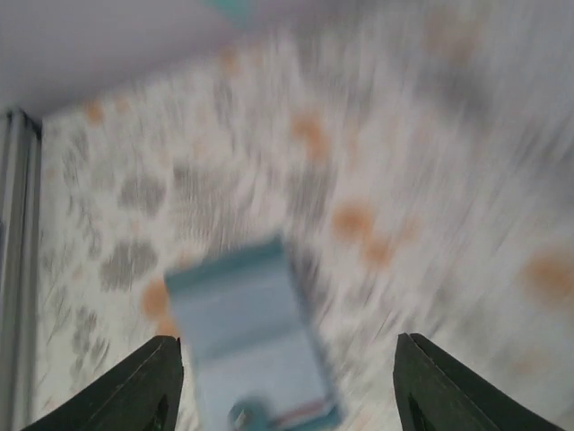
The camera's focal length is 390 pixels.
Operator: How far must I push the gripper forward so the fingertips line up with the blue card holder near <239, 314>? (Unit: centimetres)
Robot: Roughly 19.1 cm ahead of the tips.
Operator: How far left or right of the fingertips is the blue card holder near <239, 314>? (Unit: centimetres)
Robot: 4.6 cm left, more or less.
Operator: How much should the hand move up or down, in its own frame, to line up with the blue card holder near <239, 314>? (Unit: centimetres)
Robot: It's 14.5 cm down in the gripper's frame.
